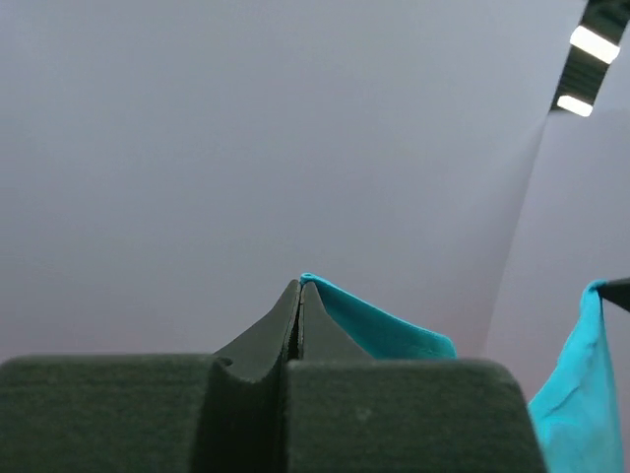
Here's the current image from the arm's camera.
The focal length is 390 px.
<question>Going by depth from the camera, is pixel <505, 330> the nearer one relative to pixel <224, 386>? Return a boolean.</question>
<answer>False</answer>
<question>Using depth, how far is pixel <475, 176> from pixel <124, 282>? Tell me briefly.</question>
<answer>Best guess: 81.1 cm.</answer>
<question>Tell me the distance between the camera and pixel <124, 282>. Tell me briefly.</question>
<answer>Maybe 70.5 cm.</answer>
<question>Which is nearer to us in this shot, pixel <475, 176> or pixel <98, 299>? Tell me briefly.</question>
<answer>Pixel <98, 299> is closer to the camera.</answer>
